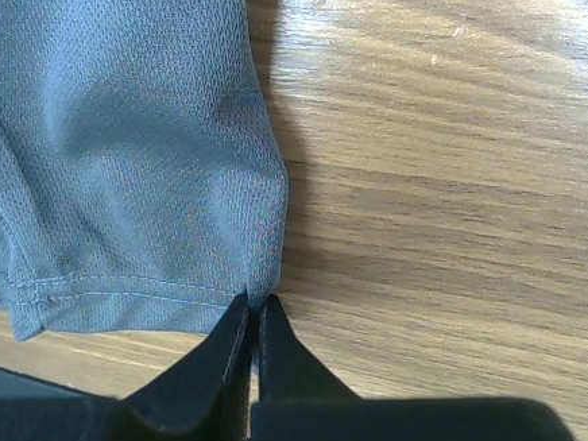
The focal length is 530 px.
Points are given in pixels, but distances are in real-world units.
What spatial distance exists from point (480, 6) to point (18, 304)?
16.7 centimetres

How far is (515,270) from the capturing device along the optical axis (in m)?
0.13

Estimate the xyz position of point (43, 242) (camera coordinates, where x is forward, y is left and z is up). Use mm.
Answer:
(159, 77, -7)

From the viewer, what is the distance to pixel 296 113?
0.386ft

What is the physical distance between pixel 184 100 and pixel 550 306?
10.1 centimetres

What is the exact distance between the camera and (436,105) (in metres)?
0.11

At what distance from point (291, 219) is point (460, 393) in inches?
3.10

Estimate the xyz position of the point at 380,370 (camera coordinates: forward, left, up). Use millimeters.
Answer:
(166, -27, -47)

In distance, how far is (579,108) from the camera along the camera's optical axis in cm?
10.1

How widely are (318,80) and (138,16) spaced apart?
3.9 cm

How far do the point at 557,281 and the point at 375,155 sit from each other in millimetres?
54

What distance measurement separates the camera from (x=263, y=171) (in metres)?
0.12

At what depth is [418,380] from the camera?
16.4cm

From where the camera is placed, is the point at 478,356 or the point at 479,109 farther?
the point at 478,356

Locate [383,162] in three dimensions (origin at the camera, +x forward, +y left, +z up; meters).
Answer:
(0.119, -0.020, 0.013)

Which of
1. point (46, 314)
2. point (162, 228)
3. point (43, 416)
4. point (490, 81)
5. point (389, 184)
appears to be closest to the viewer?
point (43, 416)

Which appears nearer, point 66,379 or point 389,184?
point 389,184

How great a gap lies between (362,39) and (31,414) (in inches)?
3.57

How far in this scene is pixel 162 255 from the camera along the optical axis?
0.500 feet

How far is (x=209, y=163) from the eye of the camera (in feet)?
0.42

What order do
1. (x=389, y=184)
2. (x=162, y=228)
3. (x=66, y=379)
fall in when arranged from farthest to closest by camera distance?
(x=66, y=379) > (x=162, y=228) > (x=389, y=184)

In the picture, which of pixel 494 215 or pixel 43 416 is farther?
pixel 494 215

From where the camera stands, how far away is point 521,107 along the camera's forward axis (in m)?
0.10
